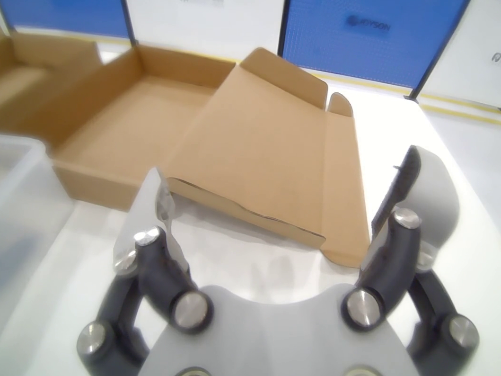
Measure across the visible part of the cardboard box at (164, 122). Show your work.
Physical size: about 48.0 cm
Edge pixels: (57, 96), (360, 171)
Apparent size = sqrt((360 - 57)^2 + (171 - 96)^2) = 312 px
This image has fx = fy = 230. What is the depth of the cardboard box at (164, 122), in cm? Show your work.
Depth = focal length * physical size / apparent size = 230 * 48.0 / 312 = 35.4 cm
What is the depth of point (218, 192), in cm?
25.3
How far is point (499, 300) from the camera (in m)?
0.263
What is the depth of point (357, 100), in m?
0.552
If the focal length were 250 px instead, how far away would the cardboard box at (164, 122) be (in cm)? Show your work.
Depth = focal length * physical size / apparent size = 250 * 48.0 / 312 = 38.5 cm
